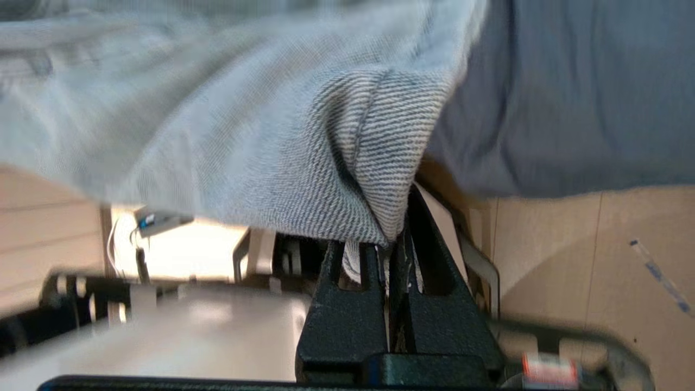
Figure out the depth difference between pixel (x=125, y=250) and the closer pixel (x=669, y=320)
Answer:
669mm
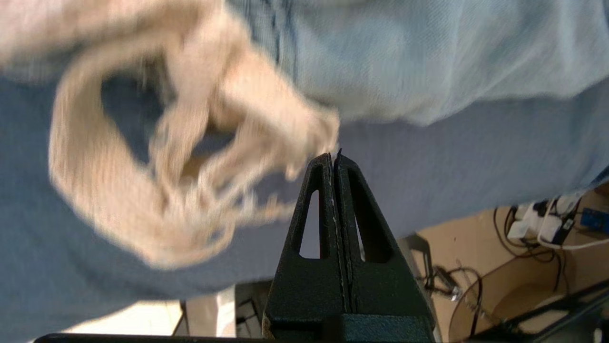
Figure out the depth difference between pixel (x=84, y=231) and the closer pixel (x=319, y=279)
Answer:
75mm
